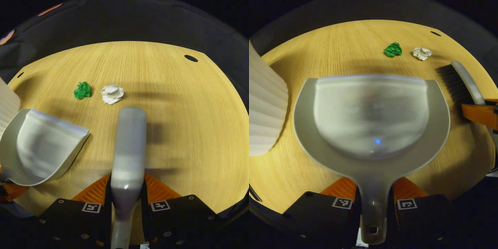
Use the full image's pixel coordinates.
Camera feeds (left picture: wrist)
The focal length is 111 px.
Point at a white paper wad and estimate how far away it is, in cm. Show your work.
Location: (112, 94)
Edge pixels: (101, 96), (124, 93)
Size in pixels = √((124 − 101)² + (96 − 93)²) = 23 px
Actual size ≈ 4.4 cm
Distance = focal length × actual size ÷ size in pixels = 111 × 4.4 ÷ 23 = 21.2 cm
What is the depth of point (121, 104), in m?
0.218
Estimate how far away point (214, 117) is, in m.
0.188
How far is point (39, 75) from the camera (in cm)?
30.7
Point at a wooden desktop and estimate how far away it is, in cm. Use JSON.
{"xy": [193, 121], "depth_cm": 19.5}
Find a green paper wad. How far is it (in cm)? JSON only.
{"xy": [82, 90], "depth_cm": 21.6}
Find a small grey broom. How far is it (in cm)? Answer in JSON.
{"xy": [129, 145], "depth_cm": 12.4}
